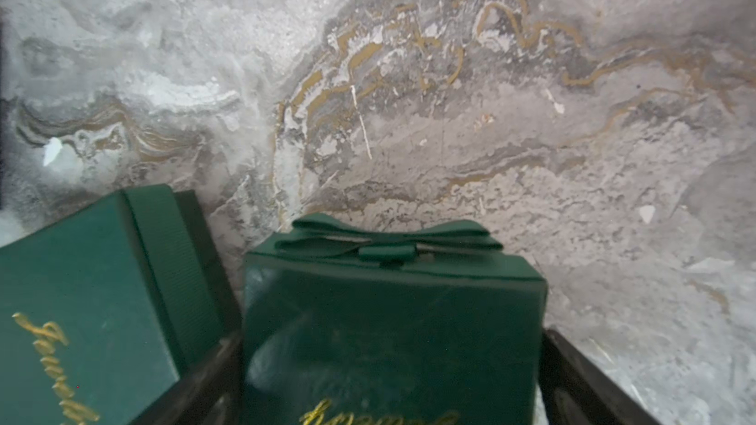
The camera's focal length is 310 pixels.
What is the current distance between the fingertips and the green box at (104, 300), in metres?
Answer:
0.091m.
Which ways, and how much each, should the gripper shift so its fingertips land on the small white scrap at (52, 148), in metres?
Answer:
0.150m to the left, 0.038m up, 0.060m forward.
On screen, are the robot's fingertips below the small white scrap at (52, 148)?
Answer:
Yes.
